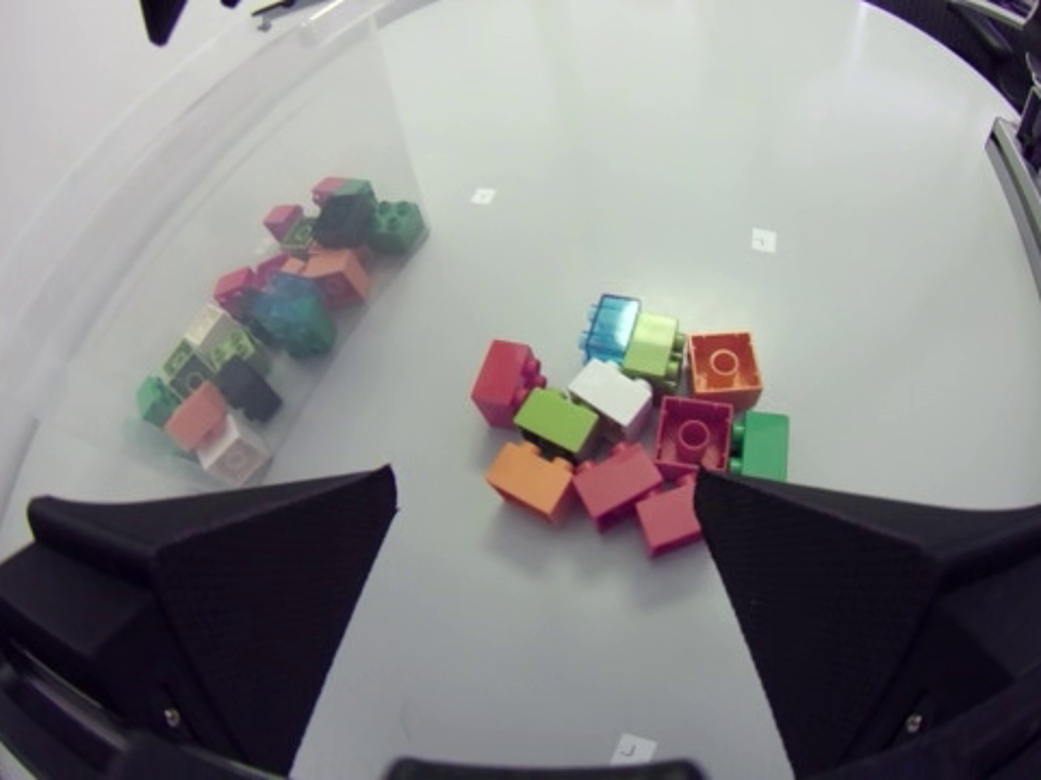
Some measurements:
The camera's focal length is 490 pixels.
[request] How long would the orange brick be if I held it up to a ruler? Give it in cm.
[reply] 3.4 cm
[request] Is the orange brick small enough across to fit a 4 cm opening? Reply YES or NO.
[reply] YES
